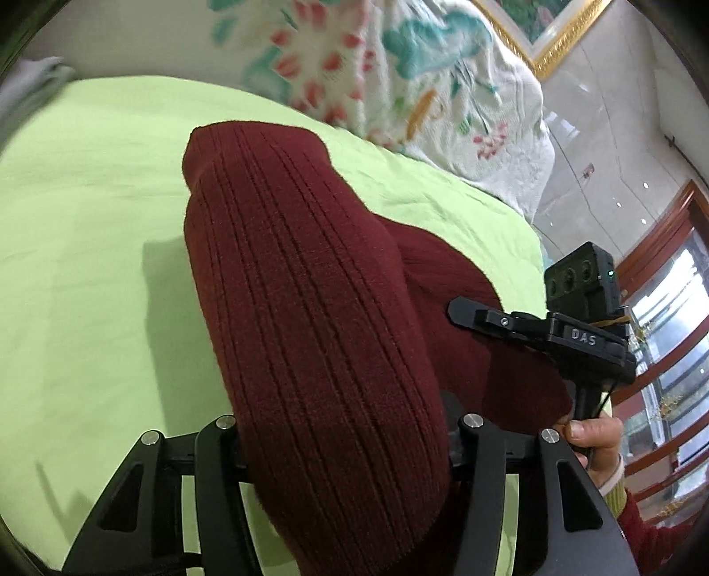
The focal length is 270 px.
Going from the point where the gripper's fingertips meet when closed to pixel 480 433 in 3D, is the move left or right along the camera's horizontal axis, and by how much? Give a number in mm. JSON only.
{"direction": "right", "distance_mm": 41}

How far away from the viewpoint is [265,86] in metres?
0.31

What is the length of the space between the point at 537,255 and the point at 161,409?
0.93 meters

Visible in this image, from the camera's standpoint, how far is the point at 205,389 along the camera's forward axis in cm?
13.4

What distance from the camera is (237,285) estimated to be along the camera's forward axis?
0.268ft

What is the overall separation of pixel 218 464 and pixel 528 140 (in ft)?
3.07

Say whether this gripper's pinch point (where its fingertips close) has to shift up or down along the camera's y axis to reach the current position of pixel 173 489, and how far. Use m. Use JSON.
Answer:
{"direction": "down", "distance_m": 0.025}

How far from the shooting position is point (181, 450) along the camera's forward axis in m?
0.07

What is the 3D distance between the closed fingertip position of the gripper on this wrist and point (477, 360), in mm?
77

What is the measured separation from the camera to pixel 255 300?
0.258 feet

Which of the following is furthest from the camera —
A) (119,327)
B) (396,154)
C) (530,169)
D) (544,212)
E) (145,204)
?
(544,212)

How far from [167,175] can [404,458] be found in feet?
0.88

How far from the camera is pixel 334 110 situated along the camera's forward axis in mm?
379

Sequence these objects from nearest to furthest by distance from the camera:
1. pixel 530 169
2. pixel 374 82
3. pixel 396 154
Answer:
pixel 374 82 < pixel 396 154 < pixel 530 169

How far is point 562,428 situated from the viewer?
0.14 metres

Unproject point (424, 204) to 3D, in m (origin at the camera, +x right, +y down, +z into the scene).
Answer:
(0.116, -0.145, 0.400)

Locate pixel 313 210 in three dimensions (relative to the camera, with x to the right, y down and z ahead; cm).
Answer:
(-1.3, -3.1, 9.4)

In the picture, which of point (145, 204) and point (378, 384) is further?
point (145, 204)

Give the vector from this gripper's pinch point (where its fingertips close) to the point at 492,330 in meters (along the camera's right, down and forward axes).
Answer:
(0.087, -0.015, 0.020)

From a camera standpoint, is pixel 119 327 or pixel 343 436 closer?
pixel 343 436

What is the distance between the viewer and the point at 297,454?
62 mm

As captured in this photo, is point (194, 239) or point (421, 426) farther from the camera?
point (194, 239)

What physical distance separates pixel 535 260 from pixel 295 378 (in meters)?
0.85

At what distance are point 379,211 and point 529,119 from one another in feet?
2.13

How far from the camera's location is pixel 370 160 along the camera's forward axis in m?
0.40

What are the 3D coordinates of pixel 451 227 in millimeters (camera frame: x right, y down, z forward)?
(167, -116, 420)

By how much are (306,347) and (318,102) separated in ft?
1.45
